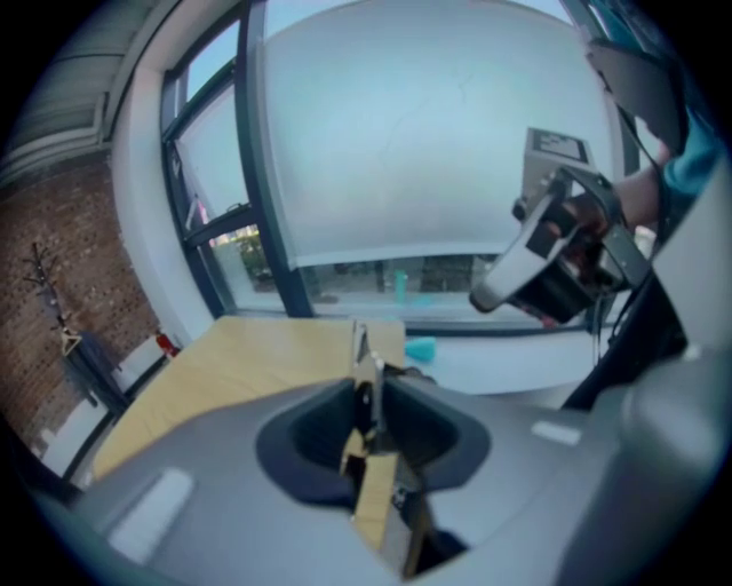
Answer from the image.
Q: Which one's nearer, the spot at pixel (x=466, y=255) or the spot at pixel (x=231, y=274)?
A: the spot at pixel (x=466, y=255)
Q: Which one's nearer, the spot at pixel (x=295, y=179) or the spot at pixel (x=470, y=180)?
A: the spot at pixel (x=470, y=180)
Q: In the actual world, the spot at pixel (x=470, y=180) is how far from the spot at pixel (x=293, y=226)?
A: 784mm
Q: Find the distance between the spot at pixel (x=293, y=226) and the camera.
A: 763mm
Q: Range to the spot at pixel (x=448, y=314)?
A: 842mm
Q: Give the 3D distance separating the spot at pixel (x=231, y=274) and the spot at pixel (x=370, y=251).
A: 1186mm
Q: Along the viewing direction, how far away is the spot at pixel (x=370, y=251)?
A: 742mm
